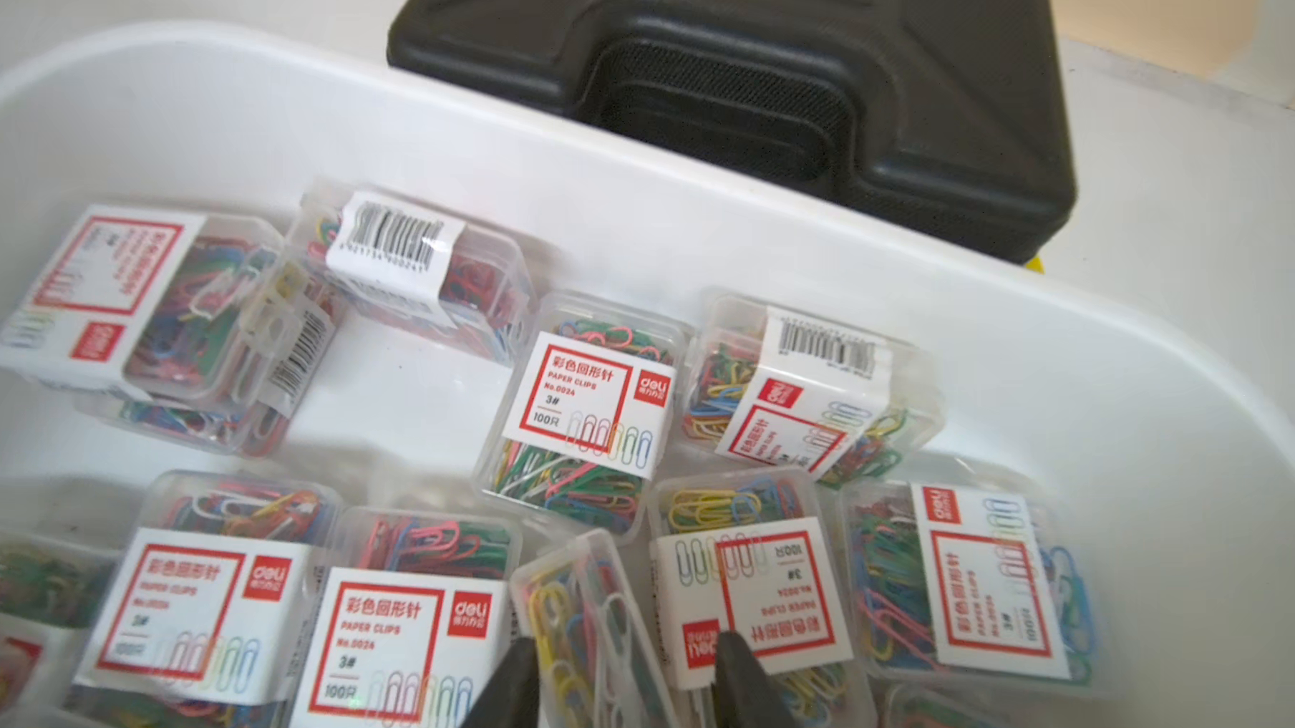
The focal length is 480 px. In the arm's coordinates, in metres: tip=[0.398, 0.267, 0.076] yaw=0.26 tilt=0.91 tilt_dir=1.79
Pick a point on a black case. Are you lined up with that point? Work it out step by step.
Black case: pixel (870, 89)
Where the gripper would land if lowered straight down: (617, 660)
Offset right in the image ~ 0.079 m
Offset up in the image ~ 0.156 m
Image right, in the arm's axes = (cos(yaw), sin(yaw)) = (cos(0.26), sin(0.26)) = (0.966, 0.257)
Image up, in the arm's axes = (-sin(yaw), cos(yaw)) = (-0.257, 0.966)
Move = offset right * image right + offset up * image up = 0.079 * (0.966, 0.257) + 0.156 * (-0.257, 0.966) = (0.036, 0.171) m
Goal = tip + move = (0.398, 0.267) + (0.036, 0.171) = (0.434, 0.438) m
Distance to move = sqrt(0.036**2 + 0.171**2) = 0.175 m
Lined up (within 0.02 m)? 0.175 >= 0.02, so no
